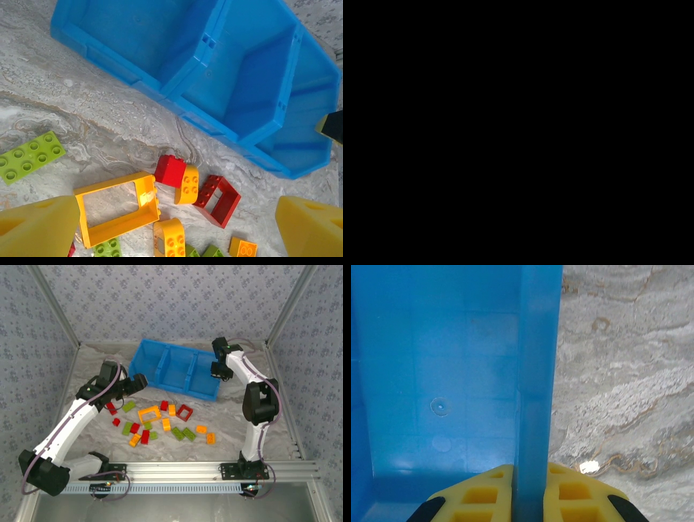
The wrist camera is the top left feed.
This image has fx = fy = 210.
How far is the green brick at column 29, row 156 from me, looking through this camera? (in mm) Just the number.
226
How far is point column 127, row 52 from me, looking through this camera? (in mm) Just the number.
312
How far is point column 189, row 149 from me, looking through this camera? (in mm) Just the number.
359
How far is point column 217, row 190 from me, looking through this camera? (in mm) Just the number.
380
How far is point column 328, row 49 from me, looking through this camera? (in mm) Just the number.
693
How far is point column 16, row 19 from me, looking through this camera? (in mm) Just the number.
249
